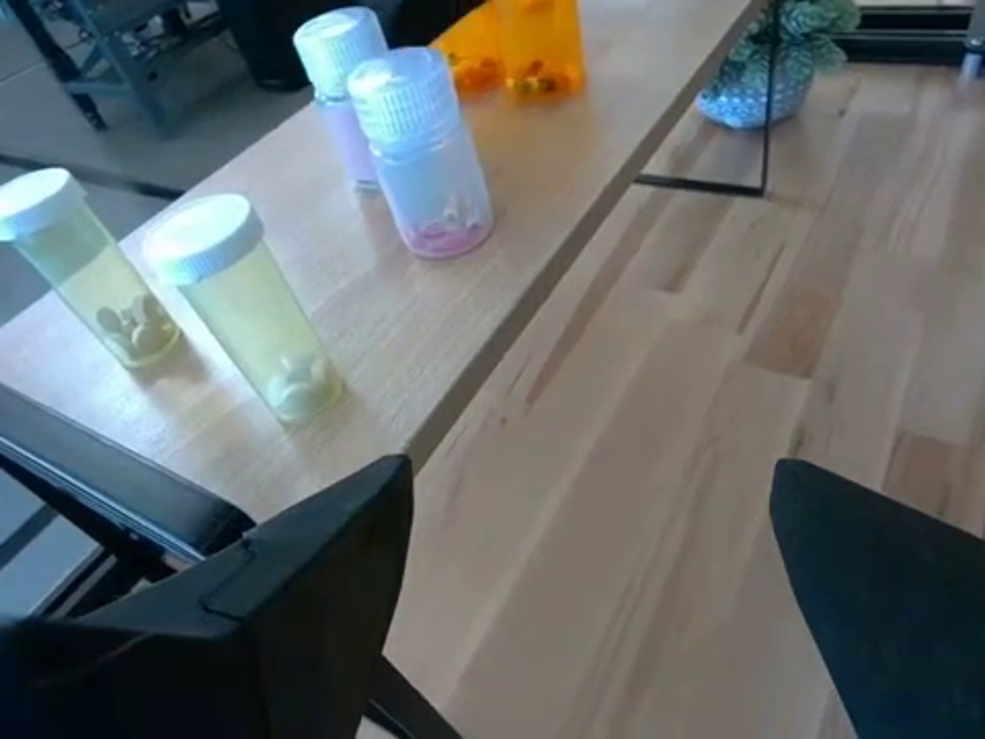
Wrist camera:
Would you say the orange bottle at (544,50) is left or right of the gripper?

left

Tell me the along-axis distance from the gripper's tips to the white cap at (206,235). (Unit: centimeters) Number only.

5.7

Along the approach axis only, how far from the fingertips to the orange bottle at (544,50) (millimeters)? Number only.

230

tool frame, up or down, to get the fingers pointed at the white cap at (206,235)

up

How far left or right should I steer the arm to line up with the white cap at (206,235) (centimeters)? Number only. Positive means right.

-8.8

